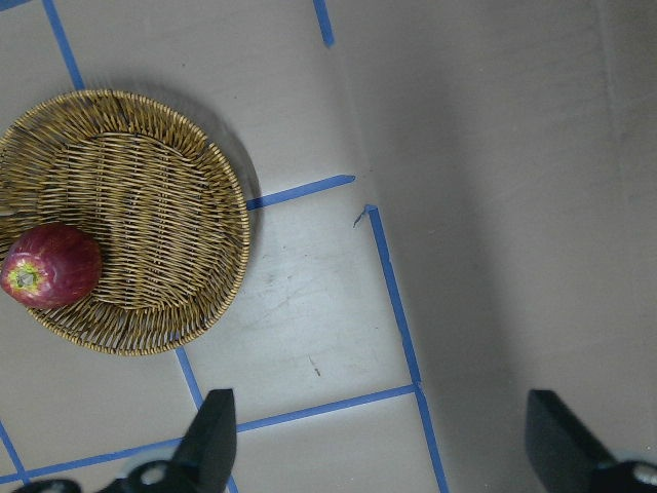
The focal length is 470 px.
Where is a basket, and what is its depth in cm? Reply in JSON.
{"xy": [108, 163], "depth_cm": 45.0}
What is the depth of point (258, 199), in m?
0.464
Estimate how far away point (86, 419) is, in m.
0.521
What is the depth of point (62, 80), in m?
0.443
